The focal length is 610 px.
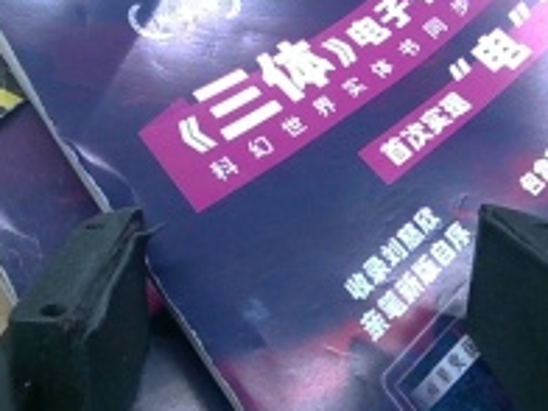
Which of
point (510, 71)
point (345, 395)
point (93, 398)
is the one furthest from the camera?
point (510, 71)

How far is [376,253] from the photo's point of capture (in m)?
0.102

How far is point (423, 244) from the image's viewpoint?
0.104 meters

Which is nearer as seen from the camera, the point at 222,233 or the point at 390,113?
the point at 222,233

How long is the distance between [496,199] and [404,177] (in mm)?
17

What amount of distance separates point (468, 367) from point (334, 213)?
33 mm

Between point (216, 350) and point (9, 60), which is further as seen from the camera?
point (9, 60)

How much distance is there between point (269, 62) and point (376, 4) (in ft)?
0.131

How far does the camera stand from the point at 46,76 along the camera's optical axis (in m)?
0.113

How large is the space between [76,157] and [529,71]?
0.104 m

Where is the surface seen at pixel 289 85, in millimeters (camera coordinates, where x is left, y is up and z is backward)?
(-3, 26, -131)

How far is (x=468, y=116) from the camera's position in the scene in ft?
0.430

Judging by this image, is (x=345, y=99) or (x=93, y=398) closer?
(x=93, y=398)

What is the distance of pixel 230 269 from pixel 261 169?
23 mm

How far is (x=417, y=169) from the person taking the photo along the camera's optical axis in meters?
0.118

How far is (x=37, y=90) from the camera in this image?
0.361 feet

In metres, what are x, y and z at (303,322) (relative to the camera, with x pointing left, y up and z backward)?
(-0.005, -0.018, -0.095)

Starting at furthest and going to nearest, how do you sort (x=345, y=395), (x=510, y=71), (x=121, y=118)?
(x=510, y=71), (x=121, y=118), (x=345, y=395)

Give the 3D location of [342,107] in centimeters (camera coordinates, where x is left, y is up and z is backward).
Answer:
(-1.4, 2.0, -12.8)

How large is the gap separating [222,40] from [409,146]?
0.159 feet

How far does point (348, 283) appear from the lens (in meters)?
0.099

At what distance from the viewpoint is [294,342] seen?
0.307 ft

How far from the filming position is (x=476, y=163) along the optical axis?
0.120 meters
